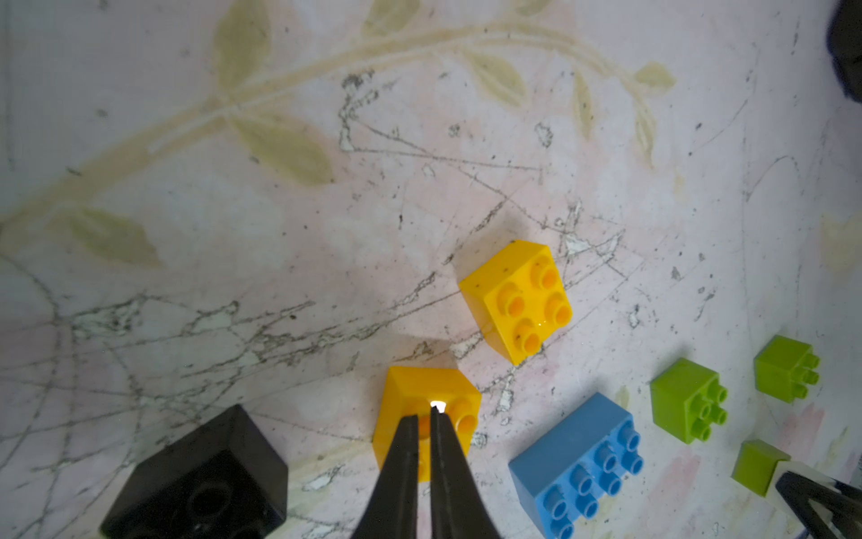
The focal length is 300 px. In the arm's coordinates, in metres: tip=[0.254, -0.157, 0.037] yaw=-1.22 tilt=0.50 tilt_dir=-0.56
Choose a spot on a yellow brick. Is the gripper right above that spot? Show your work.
Yellow brick: at (420, 387)
Spot straight below the gripper: (421, 427)
Gap right in the image ≈ 0.002 m
Gap up in the image ≈ 0.009 m
Image right, in the arm's axes = (cos(yaw), sin(yaw)) = (cos(-1.22), sin(-1.22)) = (0.344, -0.939)
Image up, in the arm's axes = (-sin(yaw), cos(yaw)) = (0.939, 0.344)
Move = gap right × image right + gap up × image up = 0.002 × (0.344, -0.939) + 0.009 × (0.939, 0.344) = (0.009, 0.001) m
Target = tip + move = (0.254, -0.157) + (0.009, 0.001) = (0.263, -0.156) m
Length of the move = √(0.009² + 0.001²) = 0.009 m
Lined up (within 0.02 m)? 0.009 < 0.02, so yes
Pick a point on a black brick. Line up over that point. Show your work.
Black brick: at (201, 476)
Spot straight below the gripper: (421, 427)
Gap right in the image ≈ -0.061 m
Gap up in the image ≈ 0.002 m
Image right, in the arm's axes = (cos(yaw), sin(yaw)) = (cos(-1.22), sin(-1.22)) = (0.344, -0.939)
Image up, in the arm's axes = (-sin(yaw), cos(yaw)) = (0.939, 0.344)
Move = gap right × image right + gap up × image up = -0.061 × (0.344, -0.939) + 0.002 × (0.939, 0.344) = (-0.019, 0.058) m
Target = tip + move = (0.254, -0.157) + (-0.019, 0.058) = (0.235, -0.099) m
Length of the move = √((-0.019)² + 0.058²) = 0.061 m
Already lined up (within 0.02 m)? 0.061 ≥ 0.02, so no
